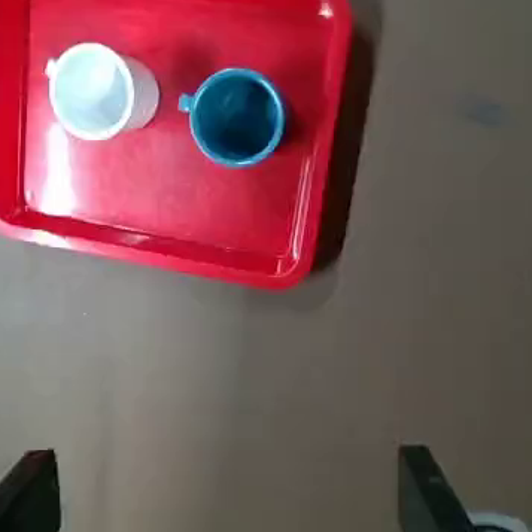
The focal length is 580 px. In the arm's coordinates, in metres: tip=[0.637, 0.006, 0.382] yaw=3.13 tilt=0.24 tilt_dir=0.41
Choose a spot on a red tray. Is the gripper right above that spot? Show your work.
Red tray: pixel (137, 195)
Where the gripper would land: (348, 221)
Error right in the picture: about -0.203 m
Error up in the picture: about 0.020 m
Picture right, in the arm's axes = (cos(yaw), sin(yaw)) = (cos(3.13), sin(3.13)) = (-1.000, 0.012)
Picture up, in the arm's axes = (-sin(yaw), cos(yaw)) = (-0.012, -1.000)
Move = error right * picture right + error up * picture up = -0.203 * (-1.000, 0.012) + 0.020 * (-0.012, -1.000) = (0.203, -0.022) m
Goal = tip + move = (0.637, 0.006) + (0.203, -0.022) = (0.840, -0.016) m
Length of the move = sqrt(0.203^2 + (-0.022)^2) = 0.204 m
Lined up (within 0.02 m)? 0.204 >= 0.02, so no
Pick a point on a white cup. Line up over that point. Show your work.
White cup: pixel (105, 94)
Where the gripper would land: (348, 221)
Error right in the picture: about -0.217 m
Error up in the picture: about 0.114 m
Picture right, in the arm's axes = (cos(yaw), sin(yaw)) = (cos(3.13), sin(3.13)) = (-1.000, 0.012)
Picture up, in the arm's axes = (-sin(yaw), cos(yaw)) = (-0.012, -1.000)
Move = error right * picture right + error up * picture up = -0.217 * (-1.000, 0.012) + 0.114 * (-0.012, -1.000) = (0.216, -0.117) m
Goal = tip + move = (0.637, 0.006) + (0.216, -0.117) = (0.853, -0.111) m
Length of the move = sqrt(0.216^2 + (-0.117)^2) = 0.246 m
Lined up before the move (within 0.02 m)? 0.246 >= 0.02, so no
